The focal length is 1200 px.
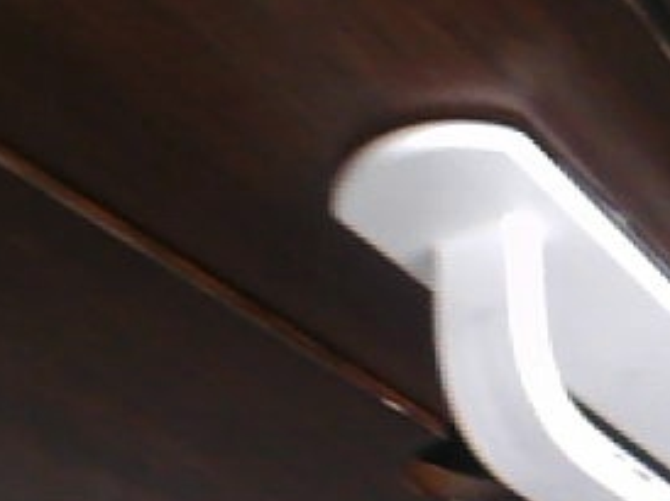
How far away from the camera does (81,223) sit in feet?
0.562

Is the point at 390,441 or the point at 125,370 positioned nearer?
the point at 125,370

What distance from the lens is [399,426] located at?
0.744 ft

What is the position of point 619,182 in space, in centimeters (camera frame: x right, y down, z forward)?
(3.9, -0.9, 16.2)

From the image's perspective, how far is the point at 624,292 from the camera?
0.581ft

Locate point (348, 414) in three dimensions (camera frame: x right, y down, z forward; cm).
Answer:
(0.3, 3.0, 22.2)

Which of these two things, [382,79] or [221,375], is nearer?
[382,79]

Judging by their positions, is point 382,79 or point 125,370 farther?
point 125,370

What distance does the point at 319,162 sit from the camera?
159 millimetres

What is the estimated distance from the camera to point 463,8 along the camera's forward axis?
0.445 ft

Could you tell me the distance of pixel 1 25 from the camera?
14.0 centimetres

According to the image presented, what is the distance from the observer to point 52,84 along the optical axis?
14.8 cm

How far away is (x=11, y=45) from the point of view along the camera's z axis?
0.467ft

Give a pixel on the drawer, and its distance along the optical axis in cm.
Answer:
(194, 42), 14.1 cm

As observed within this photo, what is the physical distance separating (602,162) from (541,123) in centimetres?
1.2

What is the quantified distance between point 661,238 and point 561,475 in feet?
0.124

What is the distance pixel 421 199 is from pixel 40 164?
5.0cm
